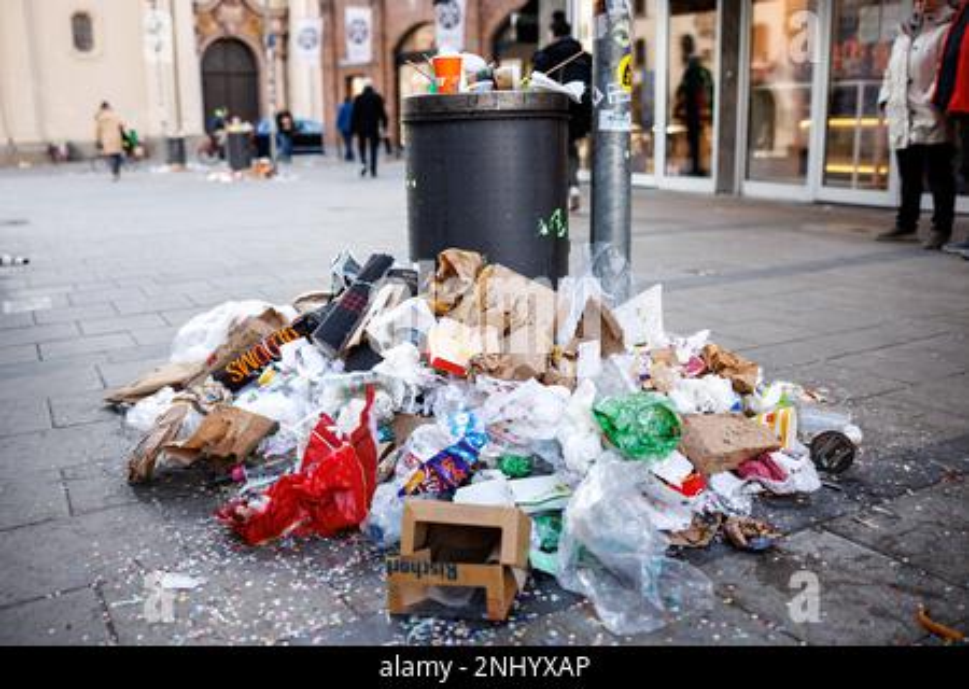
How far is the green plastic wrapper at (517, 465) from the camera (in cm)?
298.8
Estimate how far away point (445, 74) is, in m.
4.05
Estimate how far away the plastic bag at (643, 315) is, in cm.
383.8
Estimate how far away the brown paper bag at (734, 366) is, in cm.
360.2
